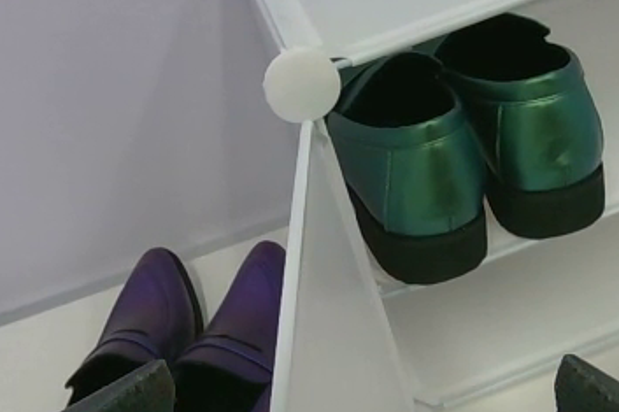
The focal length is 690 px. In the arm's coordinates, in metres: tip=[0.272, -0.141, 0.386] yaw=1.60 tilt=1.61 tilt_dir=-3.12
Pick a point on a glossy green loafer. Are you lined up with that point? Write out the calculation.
Glossy green loafer: at (409, 151)
Spot straight below the gripper: below the picture
Offset right in the picture: about 0.004 m
Offset up in the picture: about 0.240 m
Picture right, in the arm's axes = (cos(yaw), sin(yaw)) = (cos(1.60), sin(1.60)) = (-0.029, 1.000)
Picture up, in the arm's axes = (-sin(yaw), cos(yaw)) = (-1.000, -0.029)
Move = offset right * picture right + offset up * picture up = 0.004 * (-0.029, 1.000) + 0.240 * (-1.000, -0.029) = (-0.240, -0.003) m
Goal = tip + move = (0.272, -0.141) + (-0.240, -0.003) = (0.032, -0.144) m
Distance to move = sqrt((-0.240)^2 + (-0.003)^2) = 0.240 m
Lined up (within 0.02 m)? 0.240 >= 0.02, so no
